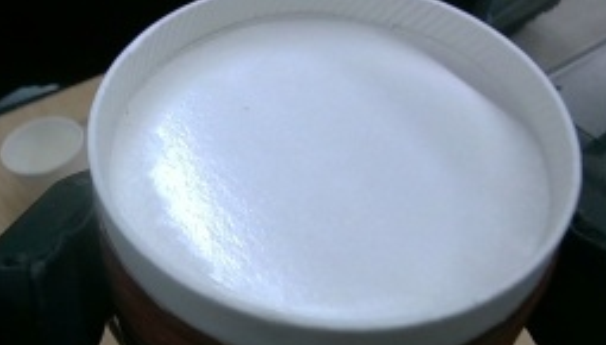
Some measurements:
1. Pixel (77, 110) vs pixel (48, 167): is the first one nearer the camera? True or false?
False
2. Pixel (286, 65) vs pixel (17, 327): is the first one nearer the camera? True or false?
False
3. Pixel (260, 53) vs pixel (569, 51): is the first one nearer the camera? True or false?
True
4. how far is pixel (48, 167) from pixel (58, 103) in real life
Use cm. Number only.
21.6
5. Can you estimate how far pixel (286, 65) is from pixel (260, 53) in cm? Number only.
0.5
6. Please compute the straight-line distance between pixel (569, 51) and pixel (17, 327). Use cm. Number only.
212.7
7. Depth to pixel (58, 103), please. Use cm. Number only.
63.7
